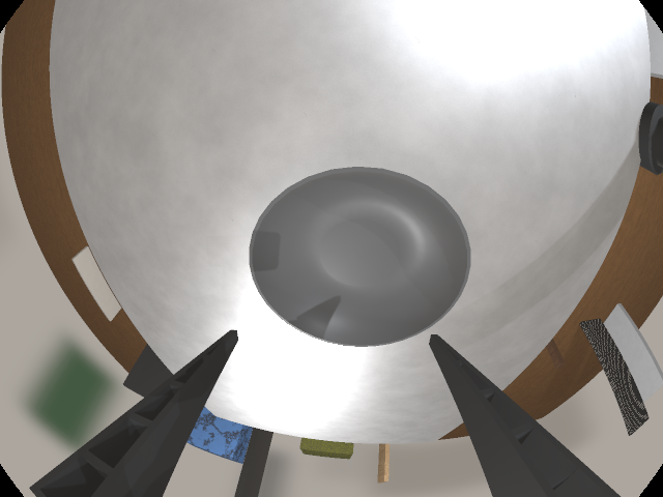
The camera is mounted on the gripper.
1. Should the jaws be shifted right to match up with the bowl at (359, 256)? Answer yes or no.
Yes.
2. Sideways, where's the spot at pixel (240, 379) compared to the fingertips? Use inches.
Left by 7.4 in.
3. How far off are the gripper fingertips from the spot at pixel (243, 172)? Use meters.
0.154 m.
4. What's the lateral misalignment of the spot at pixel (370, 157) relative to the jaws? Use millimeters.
Right by 26 mm.
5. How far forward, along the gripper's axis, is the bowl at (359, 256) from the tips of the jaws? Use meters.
0.114 m.
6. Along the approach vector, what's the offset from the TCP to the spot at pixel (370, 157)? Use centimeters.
8.6 cm.
